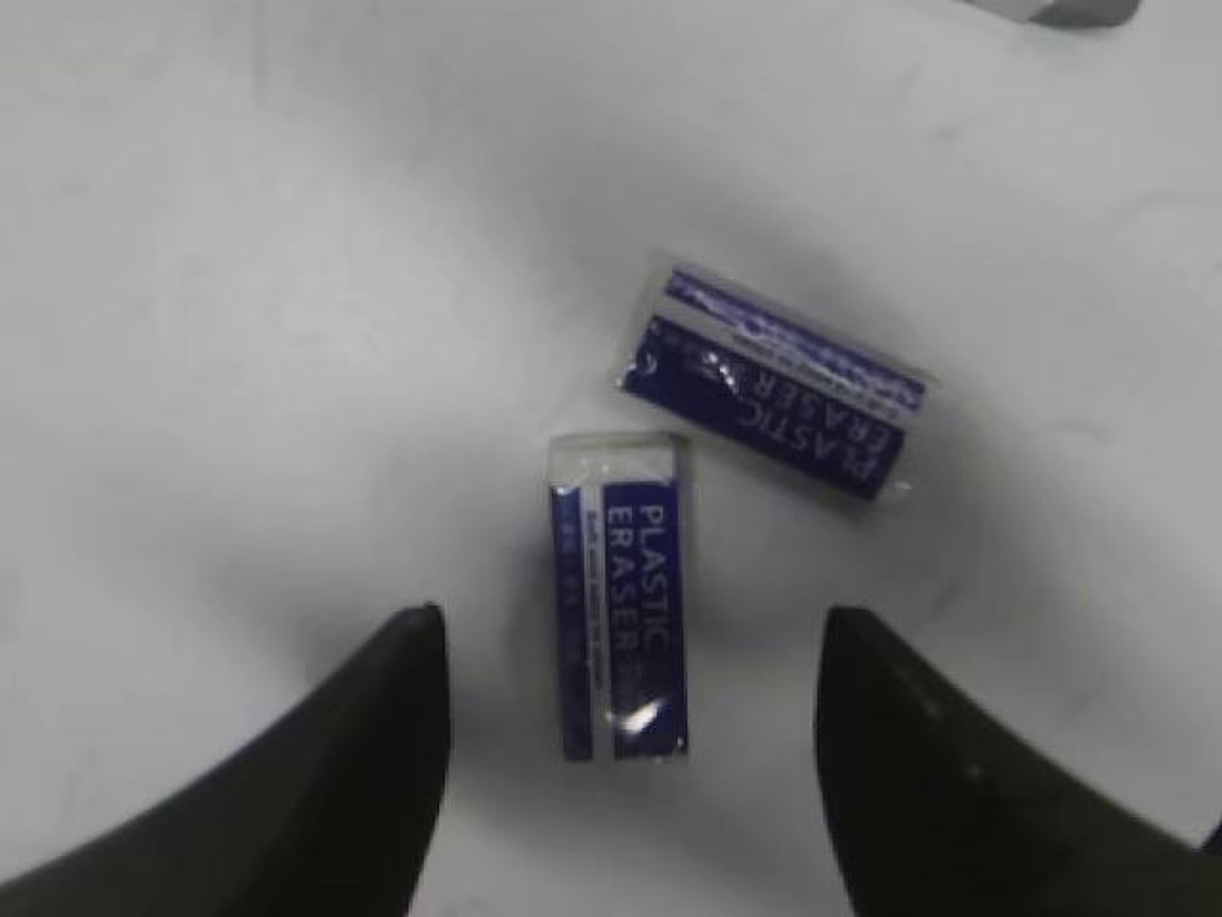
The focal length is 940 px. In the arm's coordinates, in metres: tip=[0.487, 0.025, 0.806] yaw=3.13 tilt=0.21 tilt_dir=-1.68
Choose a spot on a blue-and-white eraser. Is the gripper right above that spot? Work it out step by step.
Blue-and-white eraser: pixel (617, 495)
Where the gripper would land: (626, 620)
Offset right in the picture ≈ -0.002 m
Offset up in the picture ≈ 0.020 m
Picture right, in the arm's axes = (cos(yaw), sin(yaw)) = (cos(3.13), sin(3.13)) = (-1.000, 0.012)
Picture up, in the arm's axes = (-sin(yaw), cos(yaw)) = (-0.012, -1.000)
Move = offset right × picture right + offset up × picture up = -0.002 × (-1.000, 0.012) + 0.020 × (-0.012, -1.000) = (0.002, -0.020) m
Target = tip + move = (0.487, 0.025) + (0.002, -0.020) = (0.489, 0.005) m
Length of the move = √(0.002² + (-0.020)²) = 0.02010 m
Lined up (within 0.02 m)? 0.02010 ≥ 0.02, so no
